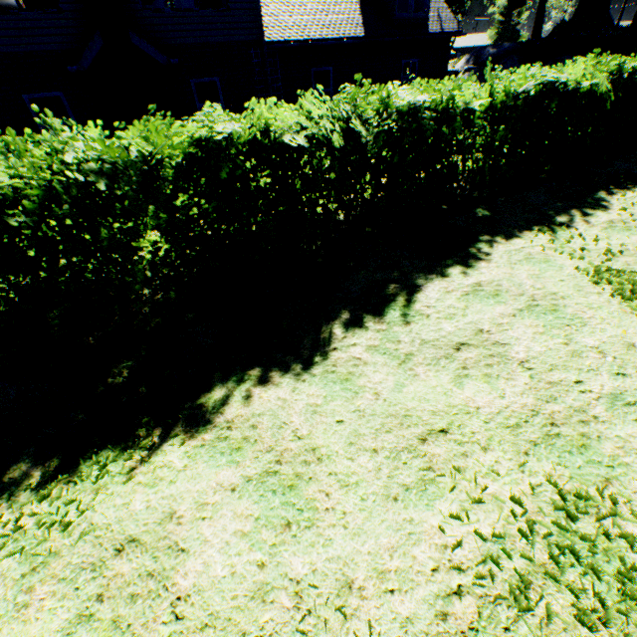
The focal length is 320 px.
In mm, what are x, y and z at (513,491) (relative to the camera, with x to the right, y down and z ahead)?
(1703, 1511, 2787)

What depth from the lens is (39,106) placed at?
392 inches

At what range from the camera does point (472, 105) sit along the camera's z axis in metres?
5.72

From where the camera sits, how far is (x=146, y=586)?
94.3 inches

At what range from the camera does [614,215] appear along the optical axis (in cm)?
652

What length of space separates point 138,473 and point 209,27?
1402cm

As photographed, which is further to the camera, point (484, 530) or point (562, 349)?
point (562, 349)

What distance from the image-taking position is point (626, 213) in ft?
21.3

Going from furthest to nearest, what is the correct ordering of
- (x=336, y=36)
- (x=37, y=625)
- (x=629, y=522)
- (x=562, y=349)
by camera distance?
(x=336, y=36)
(x=562, y=349)
(x=629, y=522)
(x=37, y=625)

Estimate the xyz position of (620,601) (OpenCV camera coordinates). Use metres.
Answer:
(1.99, 1.86, 2.09)

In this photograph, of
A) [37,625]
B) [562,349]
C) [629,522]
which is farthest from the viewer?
[562,349]

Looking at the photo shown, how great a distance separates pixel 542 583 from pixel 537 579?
0.03m

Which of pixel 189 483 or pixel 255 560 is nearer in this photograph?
pixel 255 560

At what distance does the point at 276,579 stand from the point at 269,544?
238 mm

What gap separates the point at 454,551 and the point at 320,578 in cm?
104

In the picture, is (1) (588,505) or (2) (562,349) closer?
(1) (588,505)

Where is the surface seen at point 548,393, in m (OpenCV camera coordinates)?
(2.48, 0.81, 3.43)

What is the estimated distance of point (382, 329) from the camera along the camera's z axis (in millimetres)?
4496

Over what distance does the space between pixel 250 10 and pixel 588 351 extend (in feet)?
48.1

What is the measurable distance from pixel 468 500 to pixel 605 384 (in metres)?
2.05

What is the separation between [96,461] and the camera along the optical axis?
3287 millimetres

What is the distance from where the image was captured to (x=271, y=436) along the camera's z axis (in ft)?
10.9

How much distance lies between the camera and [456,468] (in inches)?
117
